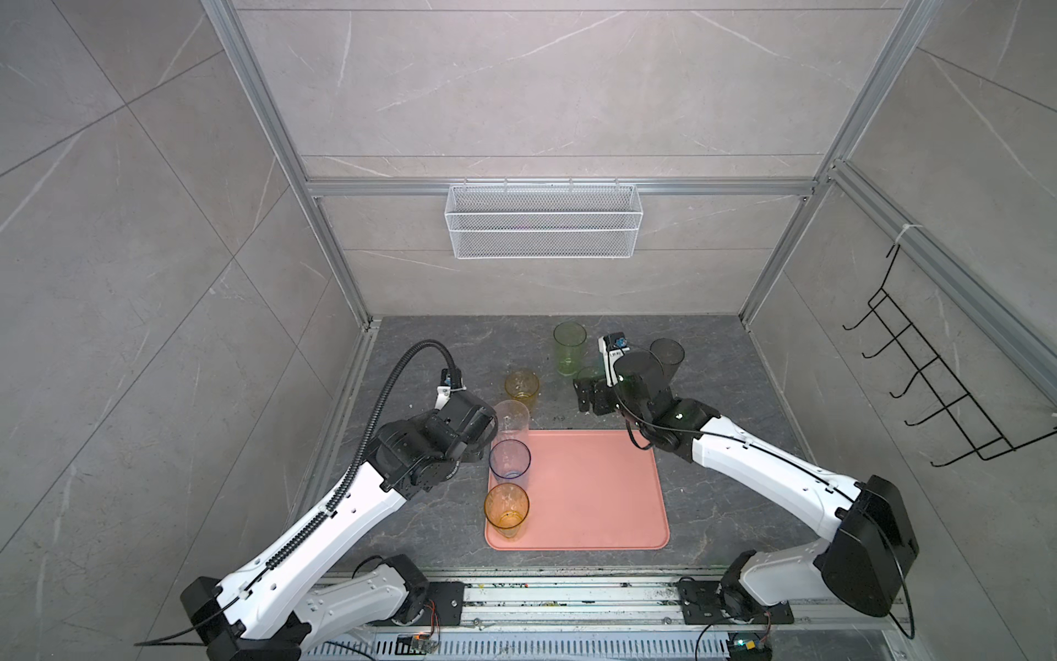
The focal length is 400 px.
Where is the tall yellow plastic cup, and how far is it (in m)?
(507, 509), 0.837 m
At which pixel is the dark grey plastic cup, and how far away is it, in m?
(666, 359), 0.942 m
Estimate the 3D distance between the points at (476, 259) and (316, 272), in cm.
40.7
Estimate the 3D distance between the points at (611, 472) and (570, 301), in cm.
53.2
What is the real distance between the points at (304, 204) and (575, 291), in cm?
73.2
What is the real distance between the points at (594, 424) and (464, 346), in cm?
43.2
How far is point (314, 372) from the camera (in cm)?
100.8
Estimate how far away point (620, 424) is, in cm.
99.7
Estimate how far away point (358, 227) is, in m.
1.040
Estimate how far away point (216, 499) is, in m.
0.710
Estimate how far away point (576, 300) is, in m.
1.210
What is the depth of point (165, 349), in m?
0.606
